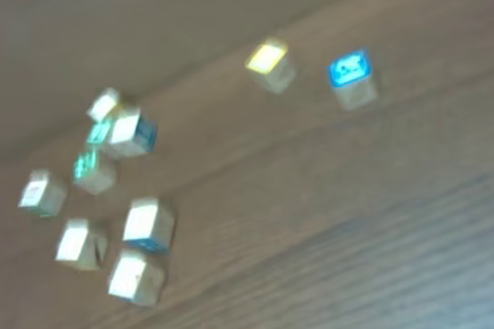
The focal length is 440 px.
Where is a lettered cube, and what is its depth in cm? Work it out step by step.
Location: (351, 71)
Edges: (343, 56), (364, 104)
Size in pixels = sqrt((364 - 343)^2 + (104 - 56)^2) = 52 px
True size ≈ 4.4 cm
Depth = focal length * true size / size in pixels = 440 * 4.4 / 52 = 37.2 cm
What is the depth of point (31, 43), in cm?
45.5
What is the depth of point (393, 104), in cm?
36.1
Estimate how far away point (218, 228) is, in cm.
37.7
